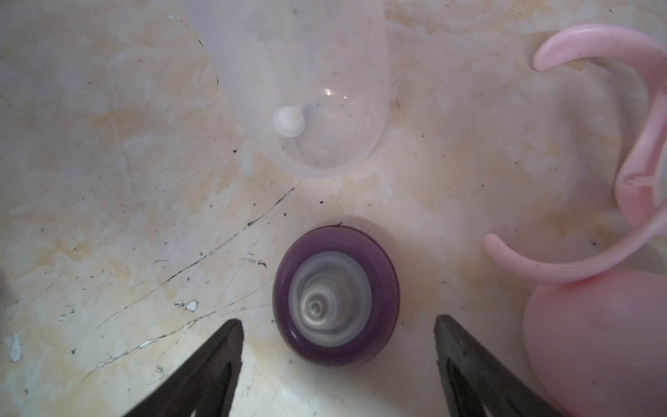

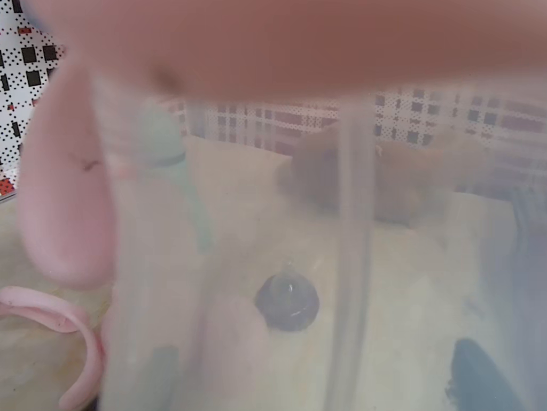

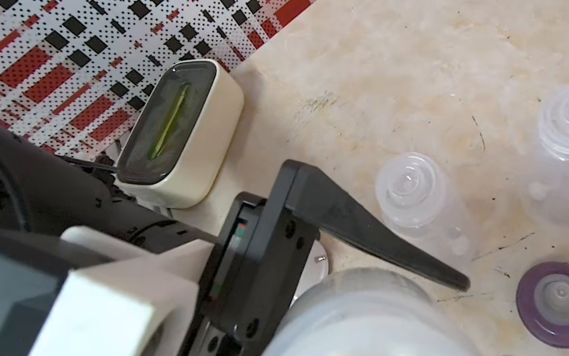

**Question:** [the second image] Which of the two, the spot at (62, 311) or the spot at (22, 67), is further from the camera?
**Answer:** spot at (22, 67)

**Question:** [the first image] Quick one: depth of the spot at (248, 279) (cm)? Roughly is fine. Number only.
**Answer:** 14

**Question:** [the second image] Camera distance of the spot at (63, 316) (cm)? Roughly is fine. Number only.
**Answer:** 33

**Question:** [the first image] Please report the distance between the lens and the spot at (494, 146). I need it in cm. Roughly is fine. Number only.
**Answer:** 14

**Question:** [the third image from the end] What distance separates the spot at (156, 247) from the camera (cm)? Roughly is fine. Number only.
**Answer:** 15

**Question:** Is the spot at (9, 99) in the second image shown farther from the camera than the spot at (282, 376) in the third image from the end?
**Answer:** Yes.

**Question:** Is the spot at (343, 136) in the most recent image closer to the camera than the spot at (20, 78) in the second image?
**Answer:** Yes.

